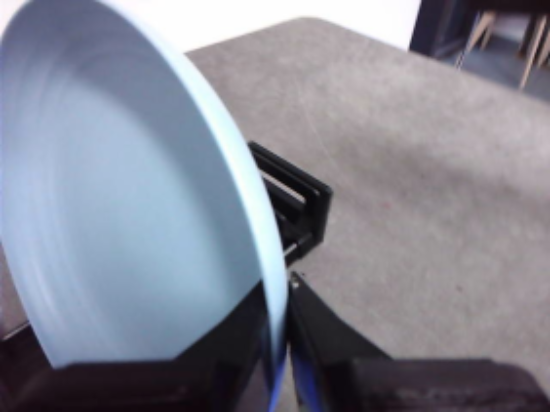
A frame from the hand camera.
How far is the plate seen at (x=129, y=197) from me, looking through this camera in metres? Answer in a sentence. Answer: The camera is 0.171 metres from the plate seen at (x=129, y=197).
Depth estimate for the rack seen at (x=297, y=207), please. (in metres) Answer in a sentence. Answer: The depth is 0.411 metres.
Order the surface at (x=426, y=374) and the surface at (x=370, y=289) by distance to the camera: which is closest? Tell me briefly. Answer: The surface at (x=426, y=374), I think.
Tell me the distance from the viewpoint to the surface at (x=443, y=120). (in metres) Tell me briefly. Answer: 0.665 metres from the camera.
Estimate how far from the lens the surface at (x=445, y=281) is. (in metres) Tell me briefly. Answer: Looks like 0.418 metres.
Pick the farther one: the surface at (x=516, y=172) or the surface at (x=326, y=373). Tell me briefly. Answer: The surface at (x=516, y=172).
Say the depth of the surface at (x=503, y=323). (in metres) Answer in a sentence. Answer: The surface at (x=503, y=323) sits about 0.386 metres away.
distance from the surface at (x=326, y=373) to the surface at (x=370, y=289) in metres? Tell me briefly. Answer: approx 0.348 metres
